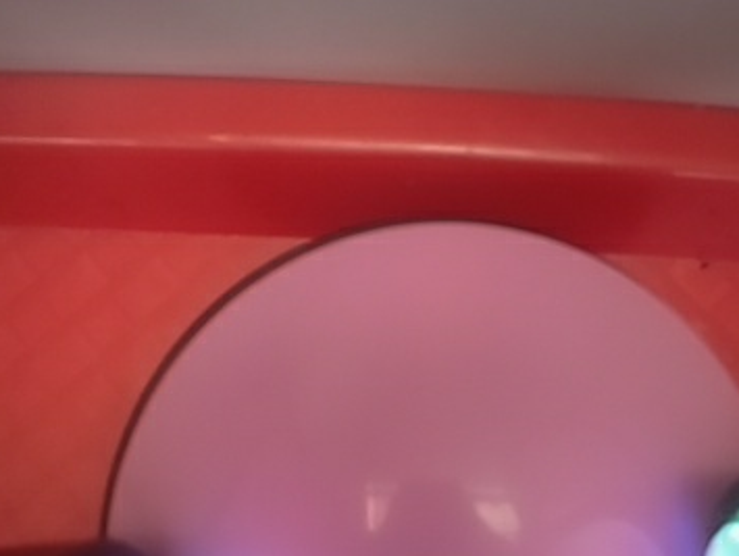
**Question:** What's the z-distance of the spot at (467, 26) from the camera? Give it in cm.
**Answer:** 8.7

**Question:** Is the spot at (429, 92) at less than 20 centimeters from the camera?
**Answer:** yes

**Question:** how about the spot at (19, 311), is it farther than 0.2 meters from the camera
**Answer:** no

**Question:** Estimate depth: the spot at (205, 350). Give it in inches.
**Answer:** 3.0

